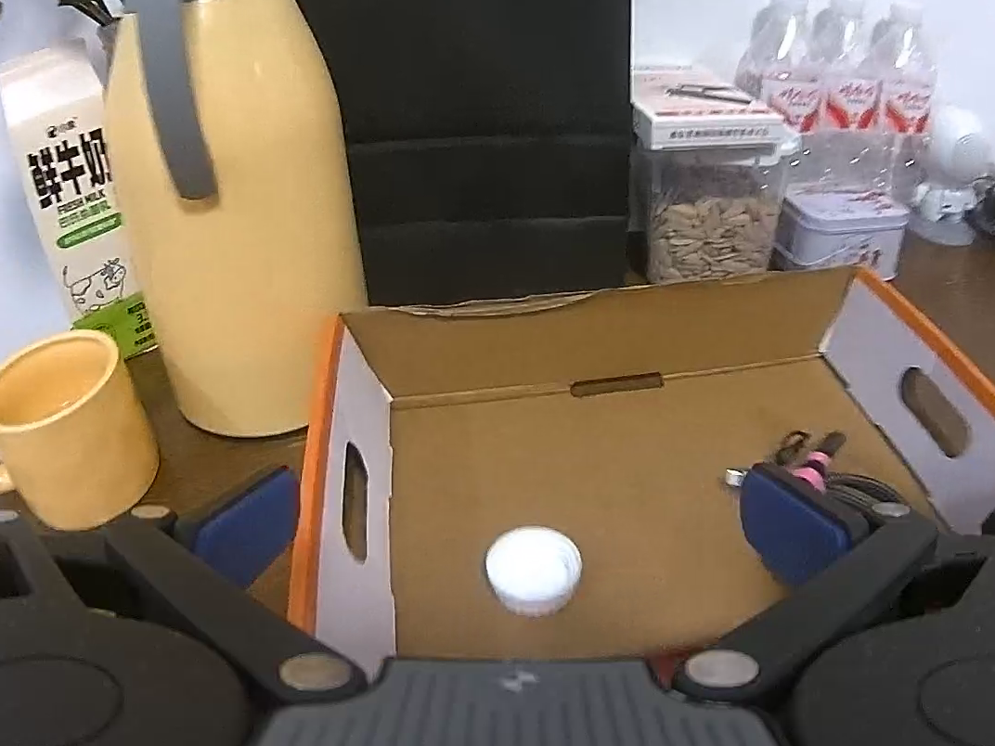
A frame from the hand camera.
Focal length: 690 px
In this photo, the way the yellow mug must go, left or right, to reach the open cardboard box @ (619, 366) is right.
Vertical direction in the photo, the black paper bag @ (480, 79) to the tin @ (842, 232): down.
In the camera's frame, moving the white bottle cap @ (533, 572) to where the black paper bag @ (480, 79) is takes 33 mm to the left, 266 mm up and 166 mm forward.
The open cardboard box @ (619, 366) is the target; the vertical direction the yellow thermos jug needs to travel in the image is down.
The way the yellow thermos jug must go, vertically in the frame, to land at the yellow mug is down.
